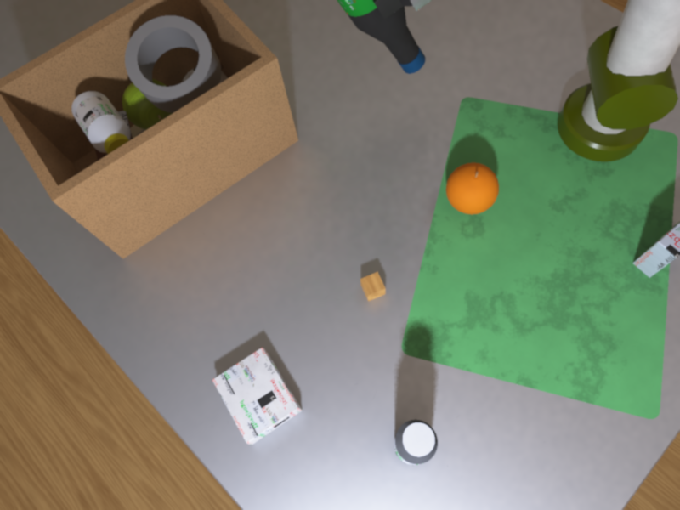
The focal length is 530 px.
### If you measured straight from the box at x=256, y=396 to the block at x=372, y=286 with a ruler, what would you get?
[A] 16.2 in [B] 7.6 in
[B]

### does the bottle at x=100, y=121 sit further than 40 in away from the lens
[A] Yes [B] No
[B]

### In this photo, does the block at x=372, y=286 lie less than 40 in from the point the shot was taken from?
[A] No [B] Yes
[B]

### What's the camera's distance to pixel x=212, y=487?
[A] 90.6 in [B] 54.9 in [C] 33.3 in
[B]

